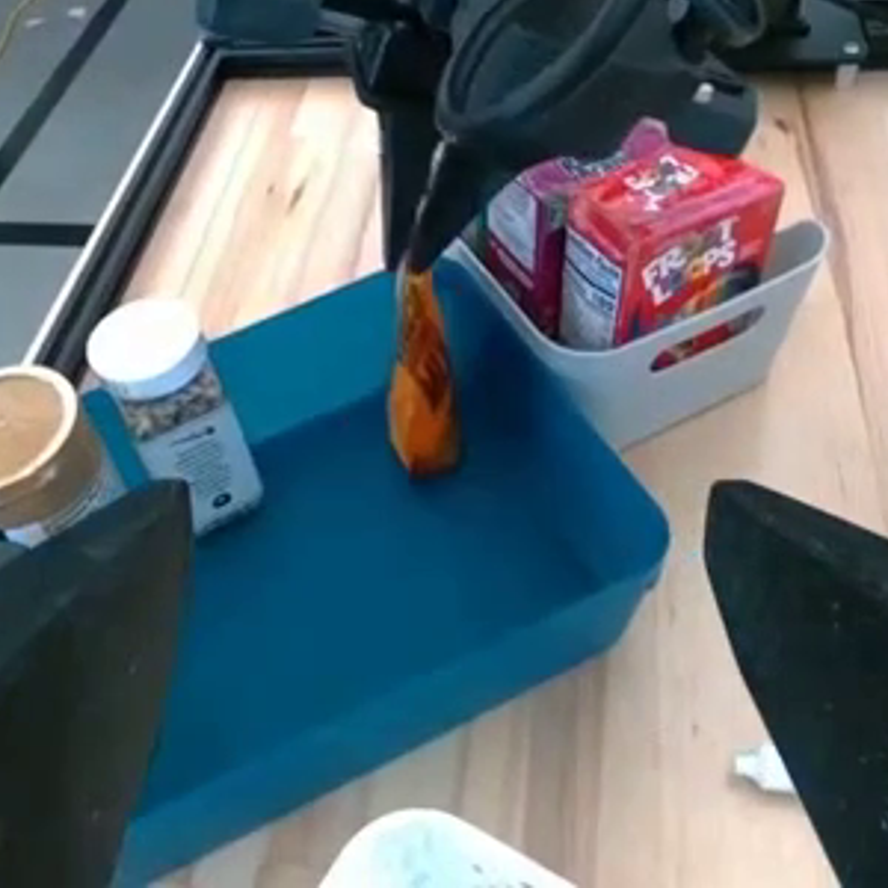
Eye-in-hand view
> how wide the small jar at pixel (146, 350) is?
39 millimeters
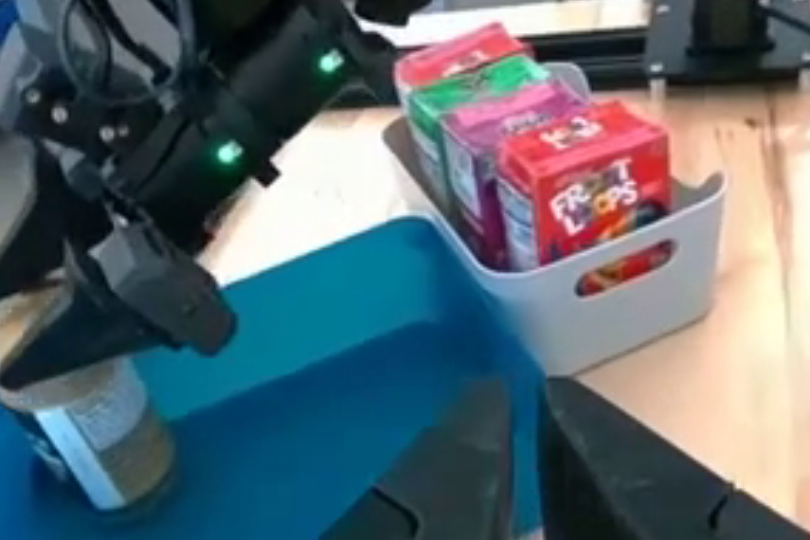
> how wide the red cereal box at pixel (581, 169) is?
81 millimeters
